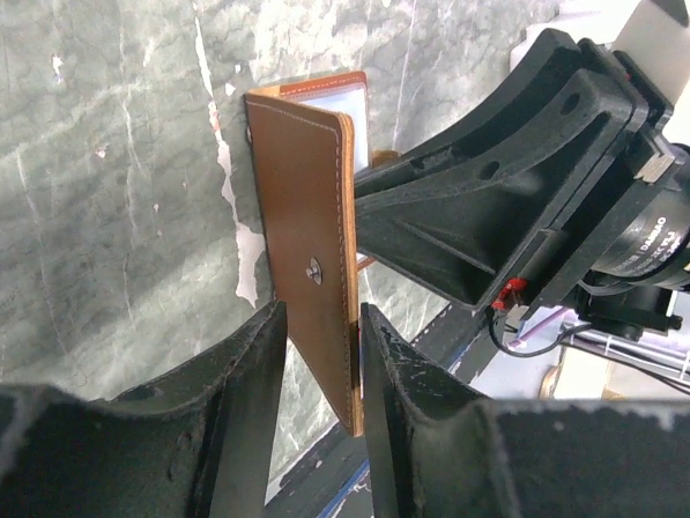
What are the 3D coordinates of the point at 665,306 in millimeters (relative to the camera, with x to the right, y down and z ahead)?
(287, 43, 403)

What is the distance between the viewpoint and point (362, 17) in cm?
21.8

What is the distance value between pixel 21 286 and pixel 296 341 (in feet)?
0.347

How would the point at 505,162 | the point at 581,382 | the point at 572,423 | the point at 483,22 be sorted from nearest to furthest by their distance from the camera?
the point at 572,423, the point at 505,162, the point at 483,22, the point at 581,382

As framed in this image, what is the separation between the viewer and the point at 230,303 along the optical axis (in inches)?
7.57

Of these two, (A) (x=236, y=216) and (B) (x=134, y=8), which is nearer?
(B) (x=134, y=8)

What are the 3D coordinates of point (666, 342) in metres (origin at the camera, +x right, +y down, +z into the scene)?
(0.491, 0.128, 0.689)

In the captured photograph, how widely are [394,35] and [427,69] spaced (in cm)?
4.0

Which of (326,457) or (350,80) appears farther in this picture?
(326,457)

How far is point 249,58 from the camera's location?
17.3 centimetres

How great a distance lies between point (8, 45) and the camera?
0.375 ft

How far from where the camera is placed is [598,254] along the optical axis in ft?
0.541

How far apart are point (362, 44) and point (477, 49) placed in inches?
5.38

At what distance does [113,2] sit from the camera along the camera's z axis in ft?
0.430

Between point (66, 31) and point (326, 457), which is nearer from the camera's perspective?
point (66, 31)

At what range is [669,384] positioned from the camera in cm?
70.6

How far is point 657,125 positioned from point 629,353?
2.352 ft

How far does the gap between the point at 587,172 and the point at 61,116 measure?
0.164m

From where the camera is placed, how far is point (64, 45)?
0.406 feet

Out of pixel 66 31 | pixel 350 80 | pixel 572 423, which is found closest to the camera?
pixel 572 423

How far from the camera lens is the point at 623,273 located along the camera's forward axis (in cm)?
18.6

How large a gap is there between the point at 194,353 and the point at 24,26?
122 millimetres

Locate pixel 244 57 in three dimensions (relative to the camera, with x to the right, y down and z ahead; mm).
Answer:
(-38, -77, 171)
